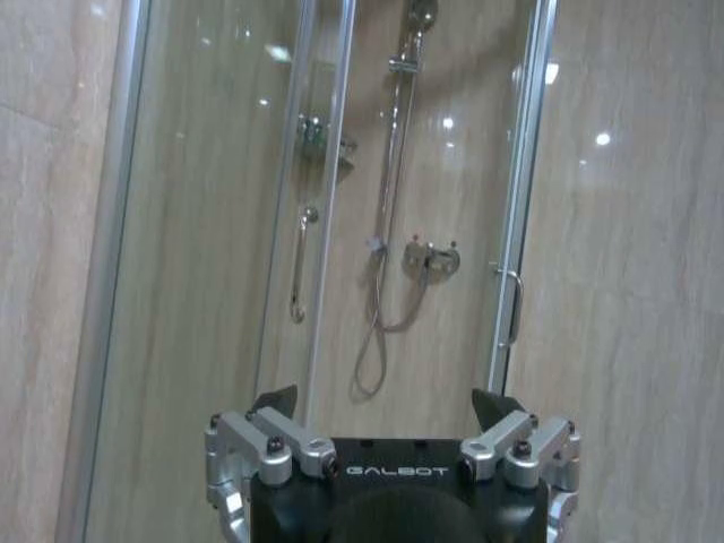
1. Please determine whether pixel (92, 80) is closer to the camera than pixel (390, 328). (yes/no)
yes
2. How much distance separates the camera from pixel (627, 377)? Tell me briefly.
I'd estimate 1.23 m.
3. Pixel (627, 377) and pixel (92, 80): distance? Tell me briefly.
Around 1.58 m.
